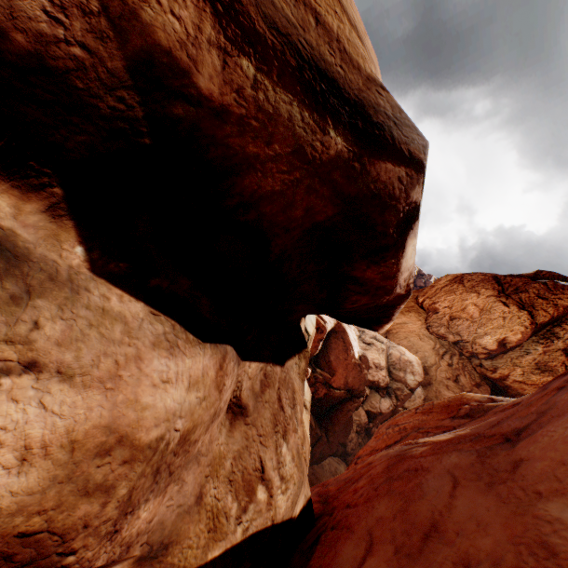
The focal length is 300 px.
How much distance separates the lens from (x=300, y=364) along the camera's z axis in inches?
228

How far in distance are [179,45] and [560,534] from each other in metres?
4.58

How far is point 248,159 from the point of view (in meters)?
2.24

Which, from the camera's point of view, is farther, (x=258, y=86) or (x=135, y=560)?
(x=135, y=560)

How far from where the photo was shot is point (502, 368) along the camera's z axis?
32.2 m

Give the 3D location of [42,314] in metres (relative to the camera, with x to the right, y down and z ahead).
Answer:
(-1.37, 0.17, 1.71)

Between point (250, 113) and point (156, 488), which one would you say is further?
point (156, 488)

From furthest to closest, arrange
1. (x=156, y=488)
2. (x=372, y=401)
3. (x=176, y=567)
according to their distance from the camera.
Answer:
(x=372, y=401), (x=176, y=567), (x=156, y=488)

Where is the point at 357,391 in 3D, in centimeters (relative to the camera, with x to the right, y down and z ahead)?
(566, 827, 2281)

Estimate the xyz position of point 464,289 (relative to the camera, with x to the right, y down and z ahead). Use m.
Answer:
(22.94, 0.66, 37.45)

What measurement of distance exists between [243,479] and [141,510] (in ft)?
6.13

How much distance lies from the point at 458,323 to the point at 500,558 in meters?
39.2

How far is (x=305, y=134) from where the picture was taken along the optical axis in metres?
2.38

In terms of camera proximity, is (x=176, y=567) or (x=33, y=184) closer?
(x=33, y=184)

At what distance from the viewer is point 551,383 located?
6.07m

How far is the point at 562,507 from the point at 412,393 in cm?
3455

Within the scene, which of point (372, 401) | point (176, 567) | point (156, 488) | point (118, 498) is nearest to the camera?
point (118, 498)

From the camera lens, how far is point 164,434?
2.20m

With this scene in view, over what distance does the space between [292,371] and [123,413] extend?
3.96 m

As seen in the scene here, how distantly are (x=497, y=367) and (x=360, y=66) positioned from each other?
39208 millimetres

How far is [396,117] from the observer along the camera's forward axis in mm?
3134

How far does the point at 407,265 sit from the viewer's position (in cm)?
377

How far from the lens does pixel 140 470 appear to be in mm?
1996
